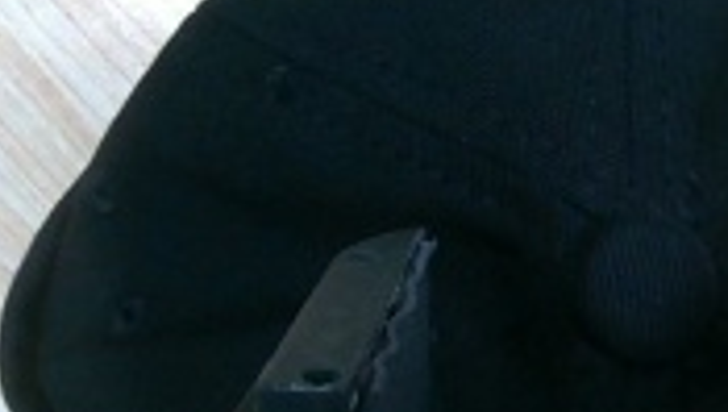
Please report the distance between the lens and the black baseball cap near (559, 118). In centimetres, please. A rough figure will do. 12 centimetres
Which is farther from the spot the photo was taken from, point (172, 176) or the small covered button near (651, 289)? Point (172, 176)
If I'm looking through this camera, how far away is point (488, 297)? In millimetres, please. 116 millimetres
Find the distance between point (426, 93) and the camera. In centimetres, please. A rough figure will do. 12 centimetres
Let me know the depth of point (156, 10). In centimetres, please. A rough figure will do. 22 centimetres
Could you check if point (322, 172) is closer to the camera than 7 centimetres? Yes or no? No
